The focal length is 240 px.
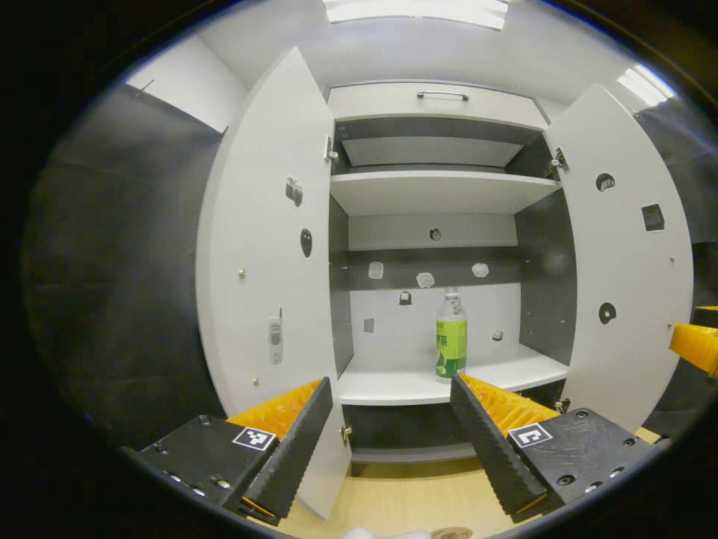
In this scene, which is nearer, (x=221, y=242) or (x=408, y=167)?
(x=221, y=242)

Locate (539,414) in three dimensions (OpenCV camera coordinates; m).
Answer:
(0.077, 0.075, 0.064)

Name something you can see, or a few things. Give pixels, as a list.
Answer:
- cabinet (431, 263)
- bottle (452, 336)

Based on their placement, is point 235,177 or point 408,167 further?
point 408,167

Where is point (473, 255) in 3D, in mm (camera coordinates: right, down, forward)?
(308, -44, 596)

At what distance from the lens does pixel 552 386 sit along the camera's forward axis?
1.100ft

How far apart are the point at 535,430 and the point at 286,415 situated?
11.1 cm

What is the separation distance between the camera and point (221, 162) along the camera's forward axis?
5.61 inches

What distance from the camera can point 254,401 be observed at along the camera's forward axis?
16.1 cm

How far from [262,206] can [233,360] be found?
0.506 feet

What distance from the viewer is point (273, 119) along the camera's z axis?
198 millimetres

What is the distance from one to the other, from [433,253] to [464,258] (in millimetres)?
87

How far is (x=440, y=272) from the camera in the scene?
23.80 inches

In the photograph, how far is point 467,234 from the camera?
0.599m

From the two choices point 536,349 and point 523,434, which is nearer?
point 523,434

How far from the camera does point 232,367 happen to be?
0.149 metres

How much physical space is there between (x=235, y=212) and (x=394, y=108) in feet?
1.362

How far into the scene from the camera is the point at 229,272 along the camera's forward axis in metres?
0.163
